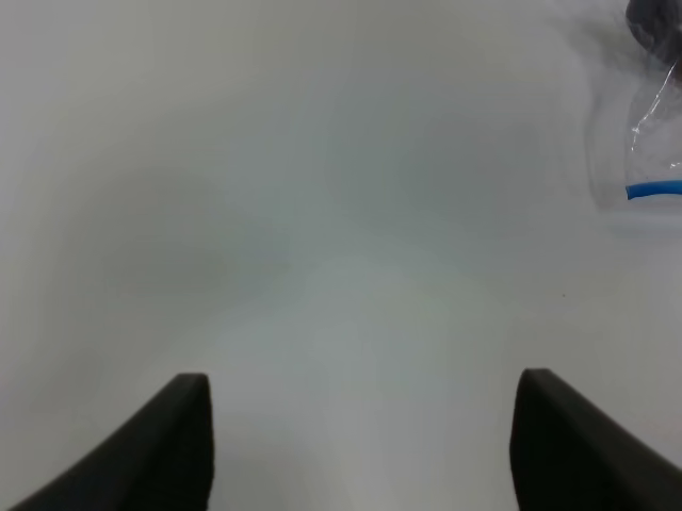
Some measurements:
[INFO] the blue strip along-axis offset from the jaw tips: 33.7 cm
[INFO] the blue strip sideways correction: 21.6 cm to the right
